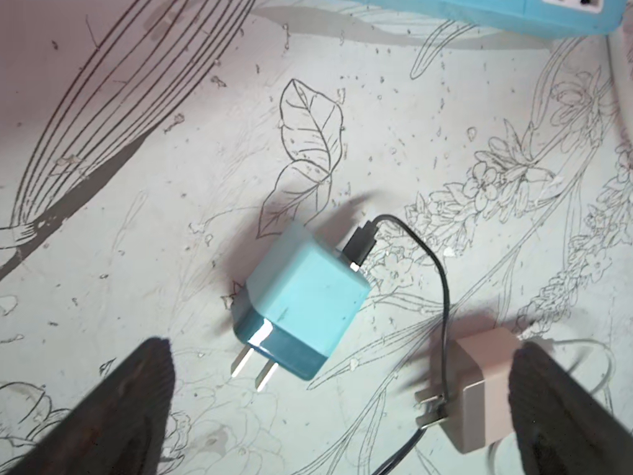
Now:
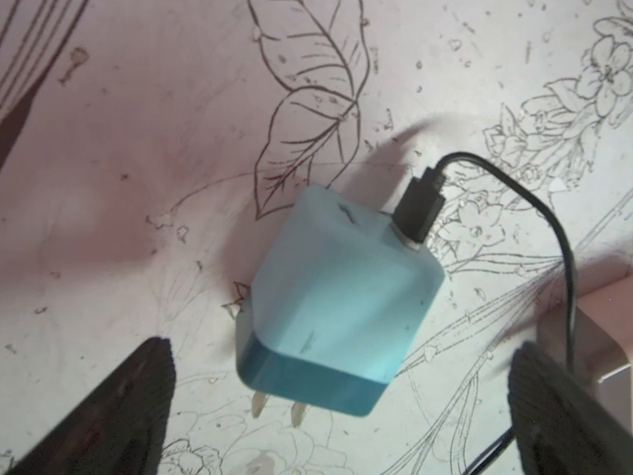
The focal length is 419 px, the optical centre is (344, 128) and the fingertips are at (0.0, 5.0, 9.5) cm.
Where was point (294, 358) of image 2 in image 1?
[273, 323]
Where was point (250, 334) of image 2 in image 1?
[246, 306]
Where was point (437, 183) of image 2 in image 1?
[372, 230]
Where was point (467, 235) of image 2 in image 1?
[388, 276]
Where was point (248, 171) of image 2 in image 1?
[258, 205]
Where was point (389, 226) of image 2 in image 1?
[340, 255]
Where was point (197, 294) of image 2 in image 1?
[206, 285]
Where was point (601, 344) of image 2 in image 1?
[467, 365]
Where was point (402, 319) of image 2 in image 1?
[343, 311]
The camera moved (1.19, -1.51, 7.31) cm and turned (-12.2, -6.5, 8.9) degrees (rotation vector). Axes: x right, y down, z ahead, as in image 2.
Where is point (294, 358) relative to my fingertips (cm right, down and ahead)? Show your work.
Same point in image 1: (273, 323)
Lens distortion: small
With the camera's turn undone = (273, 323) rotated by (12.2, 6.5, -8.9) degrees = (346, 226)
Shift in y = 226 - 358 = -132 px
Pixels from centre = 226 - 128 = 98 px
Depth = (focal length * move down - pixels from centre * move ahead) / shift = (419 * (-1.51) - 98 * 7.31) / (-132) = (-632.69 - 716.38) / (-132) = -1349.07 / (-132) = 10.2 cm
Right of the camera ≈ -1.2 cm
Down from the camera ≈ 5.3 cm
Offset = (right, down, depth) - fingertips = (-1.2, 5.3, 10.2) - (0.0, 5.0, 9.5) = (-1.2, 0.3, 0.7) cm
Between the fingers? maybe
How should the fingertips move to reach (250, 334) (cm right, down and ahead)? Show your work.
Same point in image 1: (246, 306)
Lens distortion: small
With the camera's turn undone = (246, 306) rotated by (12.2, 6.5, -8.9) degrees = (319, 215)
Shift in y = 215 - 334 = -119 px
Pixels from centre = 215 - 128 = 87 px
Depth = (focal length * move down - pixels from centre * move ahead) / shift = (419 * (-1.51) - 87 * 7.31) / (-119) = (-632.69 - 635.97) / (-119) = -1268.66 / (-119) = 10.7 cm
Right of the camera ≈ -2.4 cm
Down from the camera ≈ 4.9 cm
Offset = (right, down, depth) - fingertips = (-2.4, 4.9, 10.7) - (0.0, 5.0, 9.5) = (-2.4, -0.1, 1.2) cm
Between the fingers? maybe
